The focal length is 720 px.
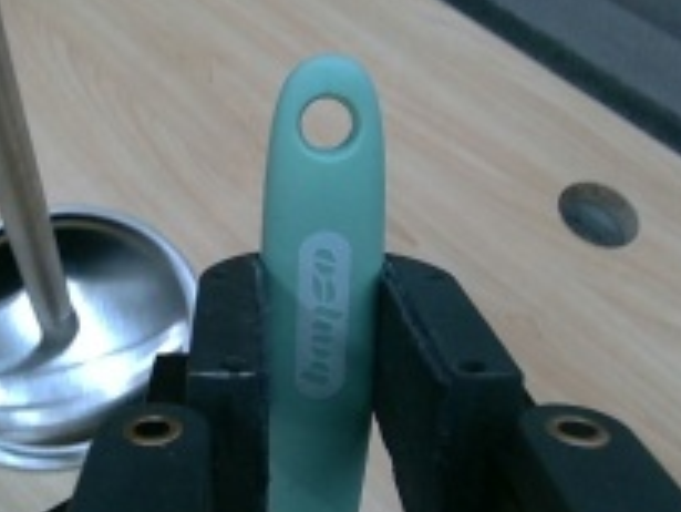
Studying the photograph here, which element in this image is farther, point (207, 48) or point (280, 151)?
point (207, 48)

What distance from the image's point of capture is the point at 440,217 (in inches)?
17.03

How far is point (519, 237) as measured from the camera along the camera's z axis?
0.434m

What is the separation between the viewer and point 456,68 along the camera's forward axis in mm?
508

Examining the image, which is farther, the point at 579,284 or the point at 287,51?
the point at 287,51

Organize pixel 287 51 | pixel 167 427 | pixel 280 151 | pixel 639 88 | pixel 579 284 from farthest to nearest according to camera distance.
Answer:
1. pixel 639 88
2. pixel 287 51
3. pixel 579 284
4. pixel 280 151
5. pixel 167 427

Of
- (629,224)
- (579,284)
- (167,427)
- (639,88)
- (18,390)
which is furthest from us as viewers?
(639,88)

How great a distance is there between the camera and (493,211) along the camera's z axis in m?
0.442

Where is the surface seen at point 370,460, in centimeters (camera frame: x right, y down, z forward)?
(1.3, 9.7, 34.4)

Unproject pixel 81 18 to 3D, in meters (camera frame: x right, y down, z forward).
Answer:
(-0.176, -0.162, 0.475)

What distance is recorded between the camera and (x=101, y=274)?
1.201 feet

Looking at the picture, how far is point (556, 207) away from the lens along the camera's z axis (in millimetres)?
453

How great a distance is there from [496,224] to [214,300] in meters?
0.363

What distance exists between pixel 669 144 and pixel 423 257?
1208 mm

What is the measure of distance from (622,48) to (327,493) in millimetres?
1558

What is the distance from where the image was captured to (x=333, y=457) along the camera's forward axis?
11.3cm

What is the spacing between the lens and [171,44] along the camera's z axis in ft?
1.557

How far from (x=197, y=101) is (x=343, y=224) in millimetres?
377

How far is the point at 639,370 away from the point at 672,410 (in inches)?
0.97

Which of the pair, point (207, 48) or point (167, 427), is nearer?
point (167, 427)

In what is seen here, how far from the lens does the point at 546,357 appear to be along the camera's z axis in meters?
0.392

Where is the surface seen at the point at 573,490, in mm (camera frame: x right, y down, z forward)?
(19, 20, 63)

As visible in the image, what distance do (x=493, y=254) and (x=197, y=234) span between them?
0.168 metres
